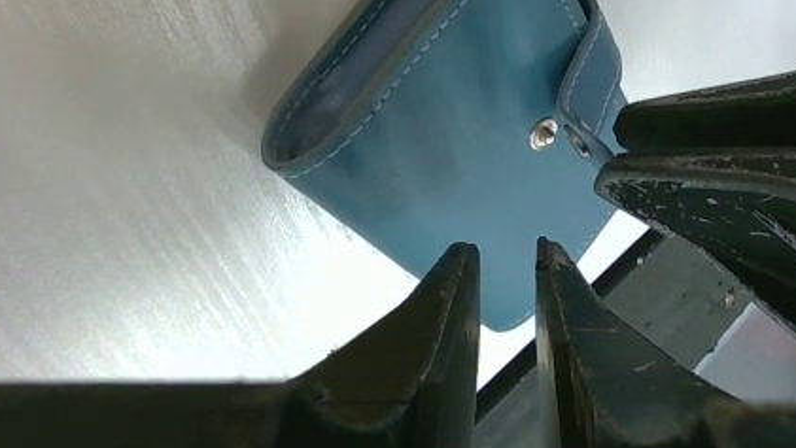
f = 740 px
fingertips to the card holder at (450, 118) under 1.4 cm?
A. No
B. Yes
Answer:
A
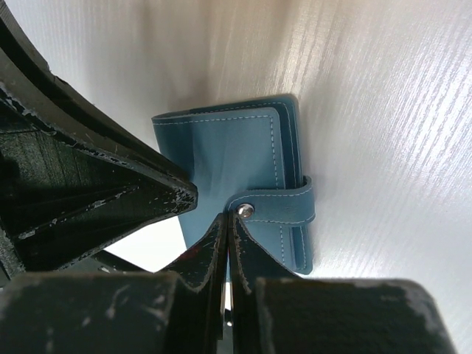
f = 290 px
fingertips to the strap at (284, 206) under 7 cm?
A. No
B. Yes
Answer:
B
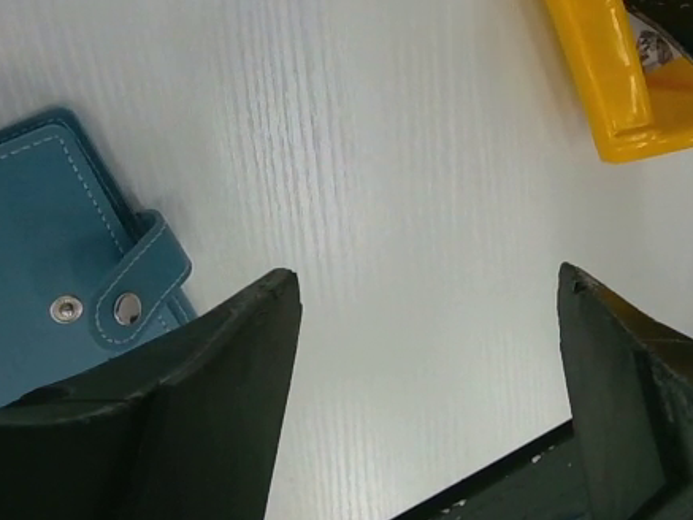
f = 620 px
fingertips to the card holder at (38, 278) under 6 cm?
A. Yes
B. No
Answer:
B
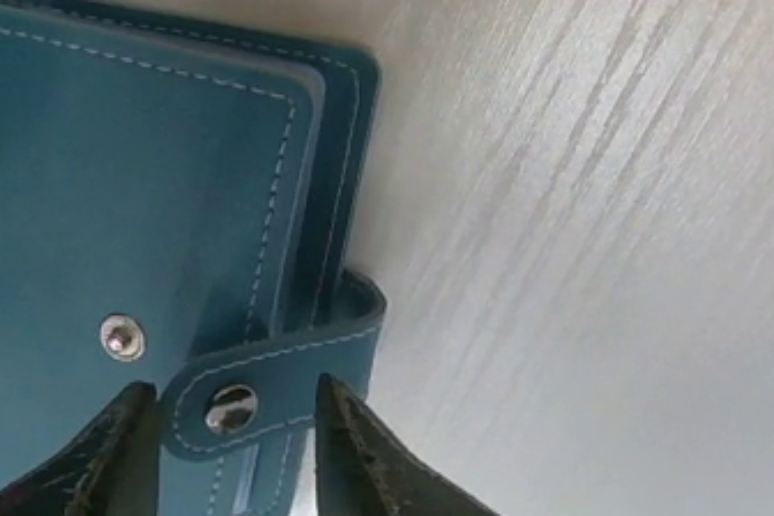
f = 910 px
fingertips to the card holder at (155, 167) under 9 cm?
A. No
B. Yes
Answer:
B
